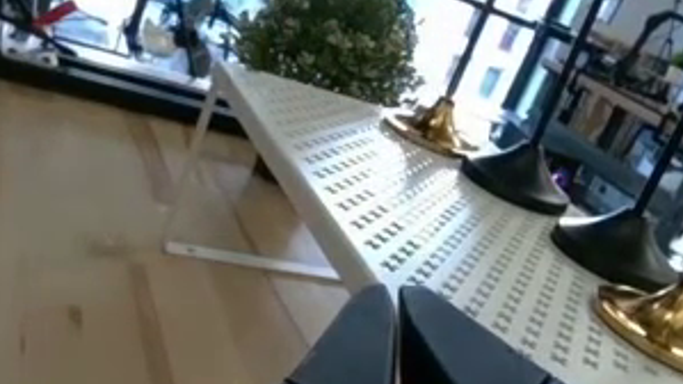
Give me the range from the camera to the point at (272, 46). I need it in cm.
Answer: 62.2
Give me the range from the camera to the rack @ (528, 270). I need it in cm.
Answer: 33.1
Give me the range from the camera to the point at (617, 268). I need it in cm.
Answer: 35.9
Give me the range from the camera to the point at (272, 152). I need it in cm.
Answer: 35.5
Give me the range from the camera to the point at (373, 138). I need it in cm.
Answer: 44.2
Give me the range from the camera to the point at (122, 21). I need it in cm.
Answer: 340.3
